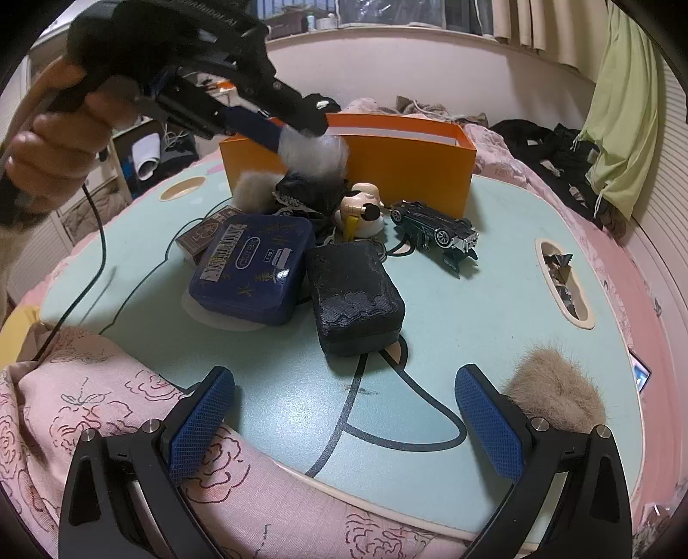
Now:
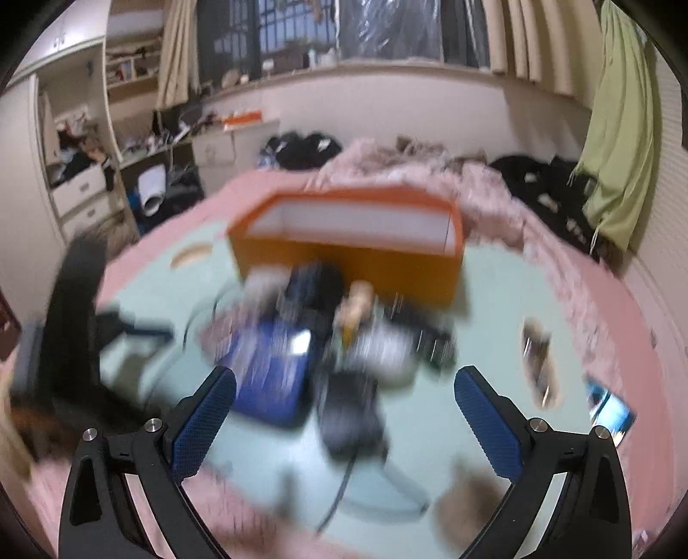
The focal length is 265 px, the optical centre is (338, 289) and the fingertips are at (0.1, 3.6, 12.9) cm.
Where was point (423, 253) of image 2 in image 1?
[434, 142]
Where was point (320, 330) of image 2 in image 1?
[319, 227]
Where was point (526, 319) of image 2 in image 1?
[541, 242]
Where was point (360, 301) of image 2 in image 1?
[364, 197]
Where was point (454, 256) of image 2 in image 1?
[468, 149]
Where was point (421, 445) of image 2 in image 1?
[449, 347]
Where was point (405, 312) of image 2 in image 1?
[415, 212]
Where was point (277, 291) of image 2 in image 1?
[270, 188]
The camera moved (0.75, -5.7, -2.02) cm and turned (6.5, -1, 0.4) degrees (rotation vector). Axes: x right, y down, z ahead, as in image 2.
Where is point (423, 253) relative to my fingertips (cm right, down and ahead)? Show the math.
In image 1: (434, 142)
Lens distortion: too large to triangulate
Estimated depth ≈ 21.2 cm
Right of the camera ≈ 7.1 cm
Down from the camera ≈ -3.0 cm
From the fingertips = (right, down, depth) − fingertips = (7.1, -3.0, 21.2) − (0.1, 3.6, 12.9) = (7.0, -6.6, 8.3) cm
Between the fingers? no
